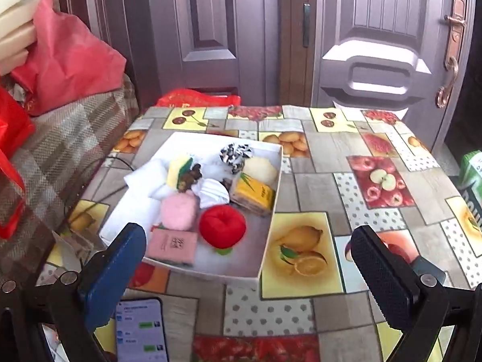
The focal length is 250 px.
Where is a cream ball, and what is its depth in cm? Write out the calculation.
Pixel: (259, 170)
Edge pixels: (245, 160), (277, 178)
Size in the image = √((277 - 245)² + (178 - 160)²) = 37 px
Actual size ≈ 7.1 cm
Depth = focal length × actual size / size in the image = 250 × 7.1 / 37 = 48.0 cm
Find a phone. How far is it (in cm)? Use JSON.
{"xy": [144, 346], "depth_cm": 22.9}
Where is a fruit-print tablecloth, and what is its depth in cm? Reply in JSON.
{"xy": [331, 306], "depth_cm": 28.5}
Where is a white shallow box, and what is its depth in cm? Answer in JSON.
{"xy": [274, 202], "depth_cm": 39.8}
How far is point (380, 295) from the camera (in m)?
0.073
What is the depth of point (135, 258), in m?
0.092
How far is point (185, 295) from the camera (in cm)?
30.3
